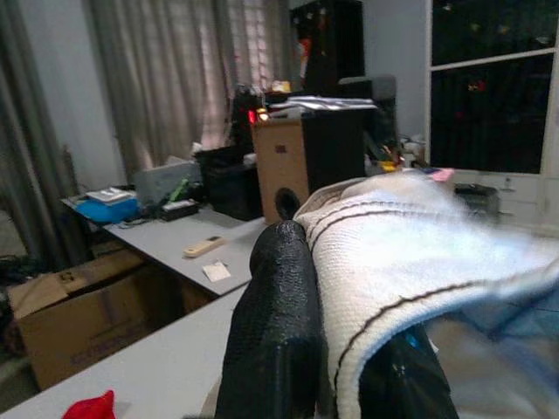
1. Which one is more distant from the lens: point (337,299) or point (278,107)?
Point (278,107).
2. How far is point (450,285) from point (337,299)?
2.1 centimeters.
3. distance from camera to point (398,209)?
8.8 centimeters.
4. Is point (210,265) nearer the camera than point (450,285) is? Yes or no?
No.
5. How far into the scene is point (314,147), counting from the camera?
96.9 centimeters.
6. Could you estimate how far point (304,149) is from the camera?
95.4 centimeters.
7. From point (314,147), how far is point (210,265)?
42.3 centimeters.
